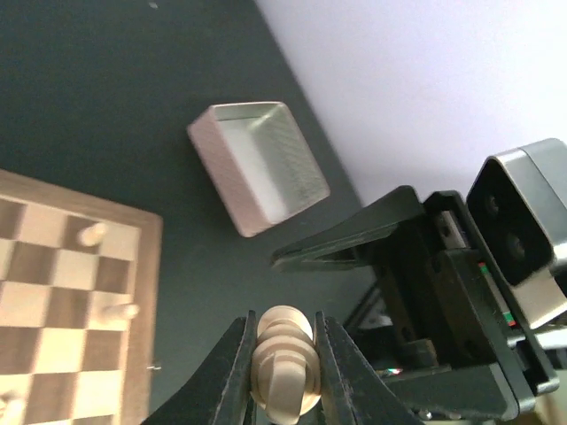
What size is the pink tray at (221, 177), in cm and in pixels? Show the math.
Physical size: about 18.9 cm
Edge pixels: (229, 104), (288, 218)
Size in pixels = sqrt((288 - 229)^2 + (218 - 104)^2) = 128 px
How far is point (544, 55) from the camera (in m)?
0.567
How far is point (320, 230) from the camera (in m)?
0.600
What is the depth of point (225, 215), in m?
0.454
